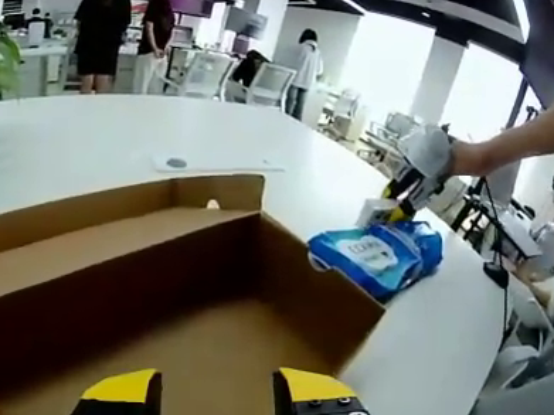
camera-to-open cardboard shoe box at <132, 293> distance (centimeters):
21.1
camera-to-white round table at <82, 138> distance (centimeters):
51.8
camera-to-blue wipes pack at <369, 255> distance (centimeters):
39.7
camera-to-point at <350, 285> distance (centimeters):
24.5
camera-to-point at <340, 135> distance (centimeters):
466.6
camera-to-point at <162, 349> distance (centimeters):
22.0
